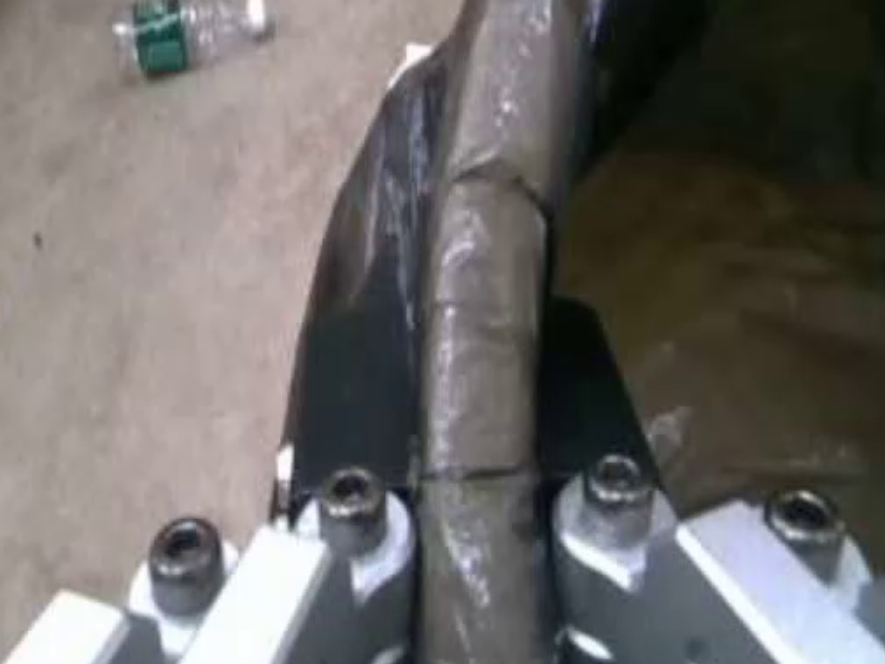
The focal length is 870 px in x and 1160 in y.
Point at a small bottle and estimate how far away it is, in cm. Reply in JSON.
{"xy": [169, 35], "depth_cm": 95.9}
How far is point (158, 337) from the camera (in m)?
0.758
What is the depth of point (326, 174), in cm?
85.3
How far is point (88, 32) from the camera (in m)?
1.070
